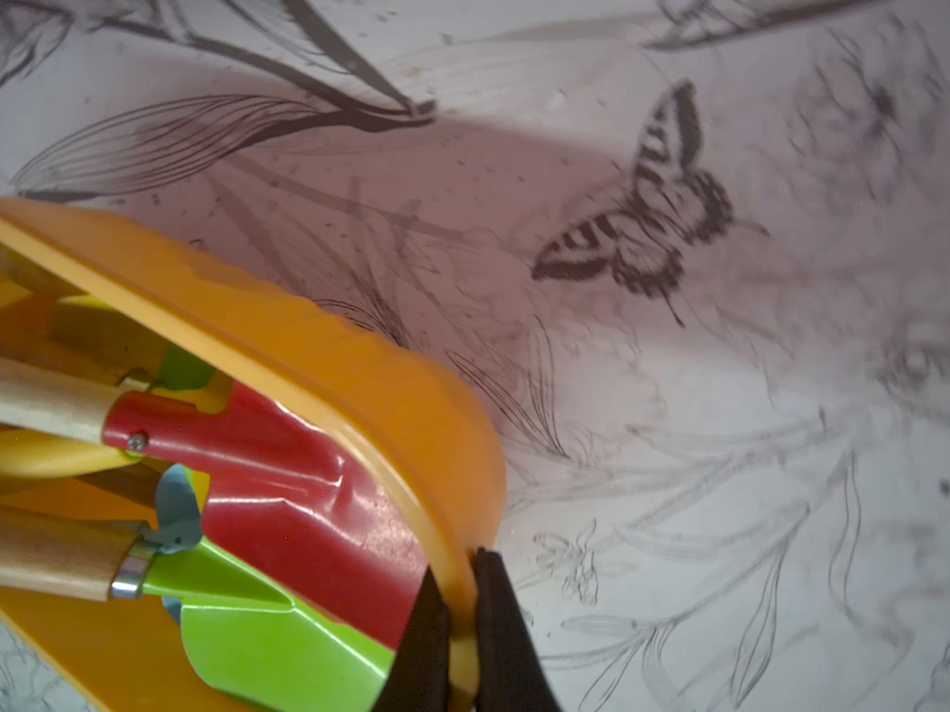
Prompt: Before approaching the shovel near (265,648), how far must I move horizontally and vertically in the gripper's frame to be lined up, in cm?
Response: The gripper should go 7.1 cm left and 6.5 cm down.

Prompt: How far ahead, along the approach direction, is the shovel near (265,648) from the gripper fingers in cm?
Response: Looks like 2.0 cm.

